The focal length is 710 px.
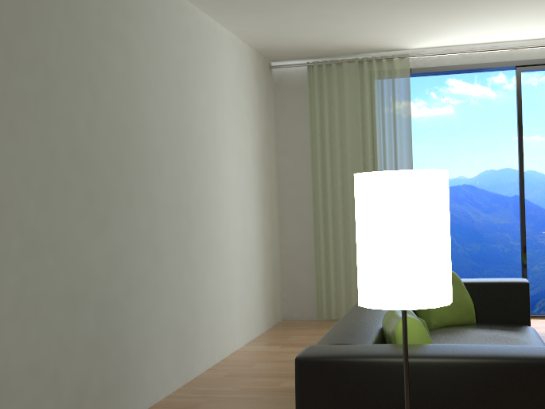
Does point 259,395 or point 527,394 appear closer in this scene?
point 527,394

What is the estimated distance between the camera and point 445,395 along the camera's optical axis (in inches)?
90.9

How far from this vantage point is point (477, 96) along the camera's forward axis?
41.6 ft

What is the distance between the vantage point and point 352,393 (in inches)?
94.2

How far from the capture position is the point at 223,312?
5525 mm

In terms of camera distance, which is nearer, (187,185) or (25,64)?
(25,64)

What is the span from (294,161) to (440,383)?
503cm

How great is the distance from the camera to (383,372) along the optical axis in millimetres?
2368

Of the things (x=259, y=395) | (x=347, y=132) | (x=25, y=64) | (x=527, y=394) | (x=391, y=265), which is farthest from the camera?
(x=347, y=132)

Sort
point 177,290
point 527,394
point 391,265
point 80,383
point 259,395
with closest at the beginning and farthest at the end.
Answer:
point 391,265, point 527,394, point 80,383, point 259,395, point 177,290

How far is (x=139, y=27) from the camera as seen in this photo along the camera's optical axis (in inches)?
169

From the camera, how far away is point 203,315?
510 cm

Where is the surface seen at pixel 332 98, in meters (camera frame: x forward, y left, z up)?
(6.99, -0.60, 1.05)

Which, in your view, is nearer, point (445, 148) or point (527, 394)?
point (527, 394)

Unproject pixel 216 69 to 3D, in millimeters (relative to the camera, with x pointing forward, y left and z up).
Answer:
(5573, 437, 1051)

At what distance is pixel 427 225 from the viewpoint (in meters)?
1.98

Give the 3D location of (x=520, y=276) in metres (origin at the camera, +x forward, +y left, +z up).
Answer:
(12.51, -4.49, -1.30)

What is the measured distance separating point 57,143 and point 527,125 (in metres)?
10.7

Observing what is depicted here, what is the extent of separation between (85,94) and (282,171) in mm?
3766

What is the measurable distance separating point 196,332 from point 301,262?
7.95 ft

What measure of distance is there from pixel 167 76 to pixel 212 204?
44.2 inches

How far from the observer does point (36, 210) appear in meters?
3.20

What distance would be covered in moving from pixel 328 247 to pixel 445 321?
111 inches
